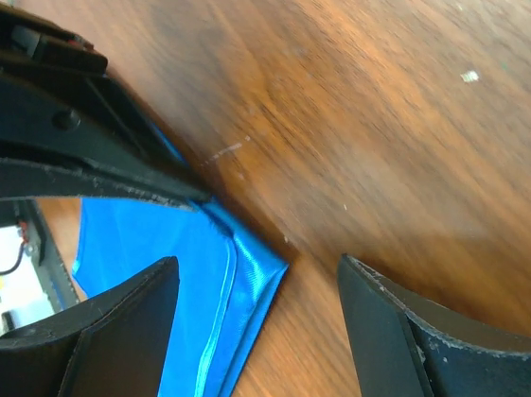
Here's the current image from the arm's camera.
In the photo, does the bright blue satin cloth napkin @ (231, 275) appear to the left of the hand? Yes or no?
yes
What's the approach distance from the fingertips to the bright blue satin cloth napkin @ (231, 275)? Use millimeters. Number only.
19
